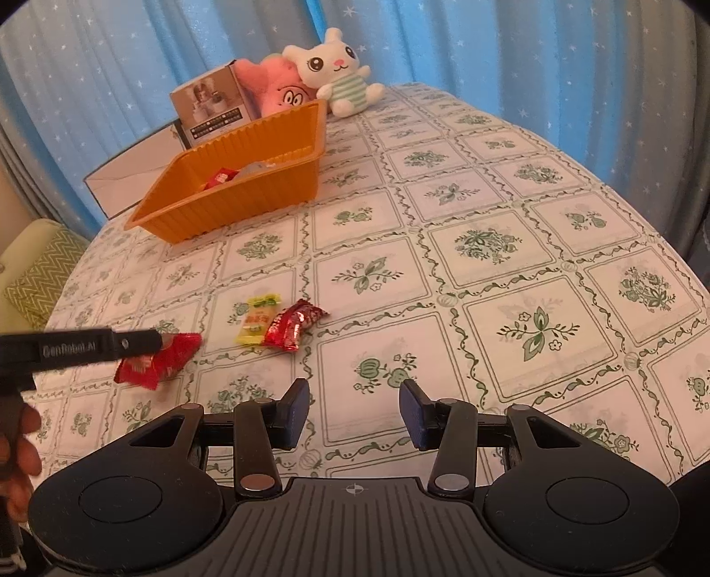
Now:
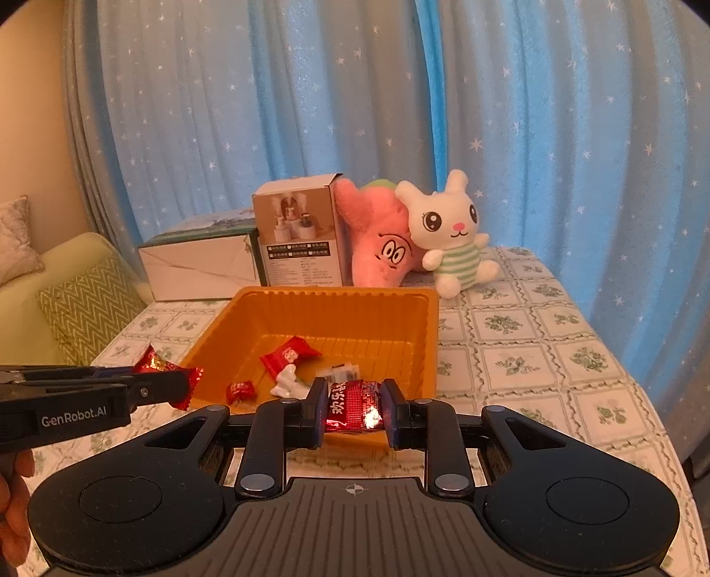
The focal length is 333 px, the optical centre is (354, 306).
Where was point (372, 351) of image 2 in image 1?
[287, 159]
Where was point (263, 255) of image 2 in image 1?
[189, 138]
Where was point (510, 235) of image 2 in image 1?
[400, 75]
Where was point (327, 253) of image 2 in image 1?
[240, 117]
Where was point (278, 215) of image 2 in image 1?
[194, 101]
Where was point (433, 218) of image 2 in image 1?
[316, 61]
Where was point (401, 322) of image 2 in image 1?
[304, 131]
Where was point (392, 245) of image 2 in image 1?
[290, 94]
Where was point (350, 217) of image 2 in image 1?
[251, 84]
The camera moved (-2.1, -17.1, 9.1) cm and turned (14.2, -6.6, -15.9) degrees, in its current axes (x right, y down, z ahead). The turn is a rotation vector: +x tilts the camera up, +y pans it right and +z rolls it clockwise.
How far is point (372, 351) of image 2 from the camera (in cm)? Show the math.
Match in image 1: (287, 159)
Lens distortion: too large to triangulate
Depth by eye ≈ 41.7 cm
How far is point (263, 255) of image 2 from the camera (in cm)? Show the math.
Match in image 1: (189, 138)
Lens distortion: too large to triangulate
Depth by eye ≈ 55.8 cm
